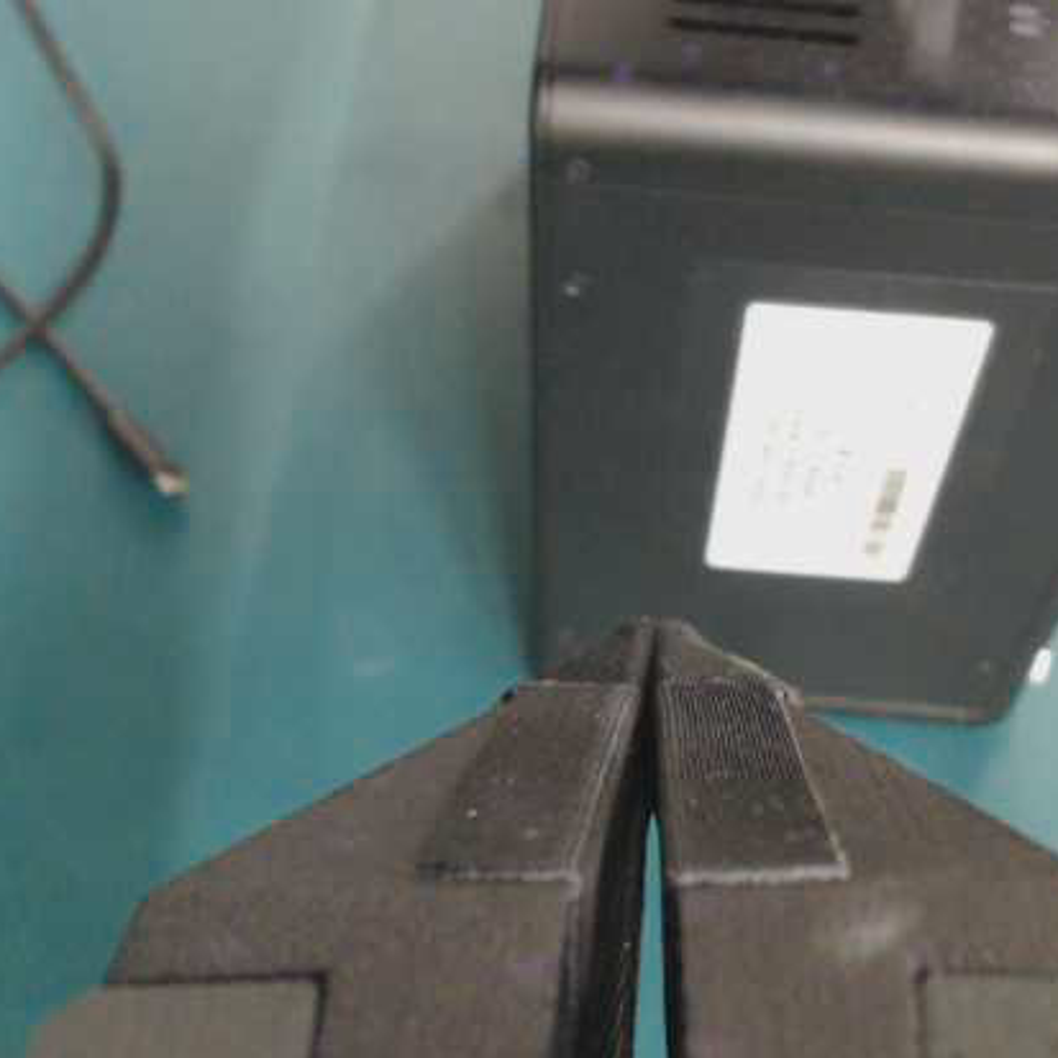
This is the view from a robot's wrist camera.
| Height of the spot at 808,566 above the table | 7.6 cm |
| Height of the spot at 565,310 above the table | 15.2 cm |
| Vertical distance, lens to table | 36.7 cm |
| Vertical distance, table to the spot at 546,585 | 5.9 cm |
